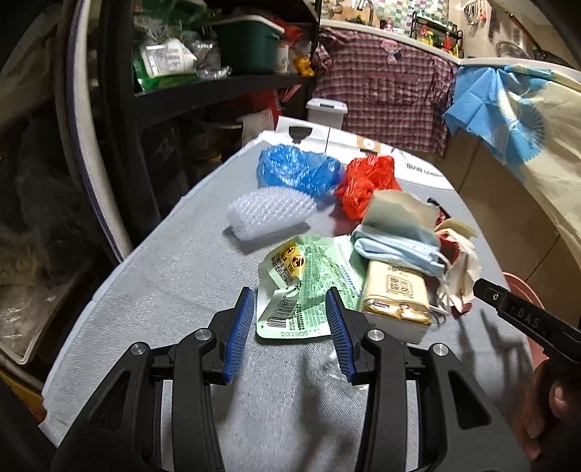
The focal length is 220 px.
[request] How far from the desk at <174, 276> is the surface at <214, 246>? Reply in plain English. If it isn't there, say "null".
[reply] 52 millimeters or so.
